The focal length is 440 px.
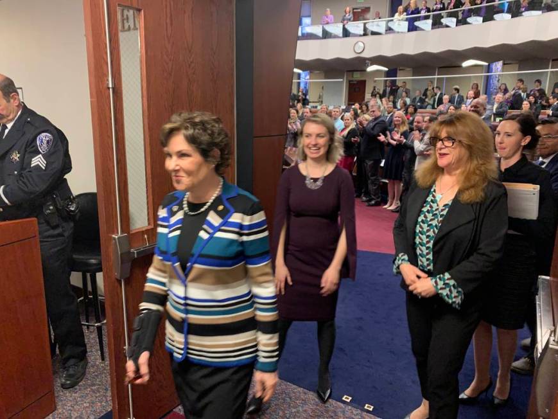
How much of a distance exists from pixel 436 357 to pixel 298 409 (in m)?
0.92

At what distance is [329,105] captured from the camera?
1611cm

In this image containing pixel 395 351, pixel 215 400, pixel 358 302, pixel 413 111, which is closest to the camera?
pixel 215 400

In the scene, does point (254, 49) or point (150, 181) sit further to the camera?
point (254, 49)

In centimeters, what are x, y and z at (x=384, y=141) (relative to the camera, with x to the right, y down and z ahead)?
(174, -112, 722)

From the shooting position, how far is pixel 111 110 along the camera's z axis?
5.95ft

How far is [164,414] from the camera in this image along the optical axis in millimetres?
2335

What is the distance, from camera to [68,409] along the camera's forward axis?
241 centimetres

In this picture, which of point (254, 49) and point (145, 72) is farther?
point (254, 49)

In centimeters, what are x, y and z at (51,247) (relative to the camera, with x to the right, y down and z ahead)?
(-130, 21, 250)

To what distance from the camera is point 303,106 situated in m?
13.7

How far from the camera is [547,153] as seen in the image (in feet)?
9.80

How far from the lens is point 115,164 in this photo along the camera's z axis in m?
1.86

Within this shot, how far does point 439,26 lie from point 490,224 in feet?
50.4

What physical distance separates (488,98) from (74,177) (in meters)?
10.8

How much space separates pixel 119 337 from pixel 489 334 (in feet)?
6.22

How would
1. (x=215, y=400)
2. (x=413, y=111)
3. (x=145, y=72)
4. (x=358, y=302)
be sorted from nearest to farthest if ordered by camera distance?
(x=215, y=400) → (x=145, y=72) → (x=358, y=302) → (x=413, y=111)

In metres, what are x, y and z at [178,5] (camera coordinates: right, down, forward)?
(-0.47, -0.95, 2.05)

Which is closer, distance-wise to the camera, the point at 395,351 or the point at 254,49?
the point at 254,49

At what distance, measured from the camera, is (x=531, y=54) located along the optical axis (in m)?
14.5

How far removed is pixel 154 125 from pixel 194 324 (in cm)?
104

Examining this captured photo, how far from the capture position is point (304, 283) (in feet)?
7.81

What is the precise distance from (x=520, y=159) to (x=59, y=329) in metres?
2.76
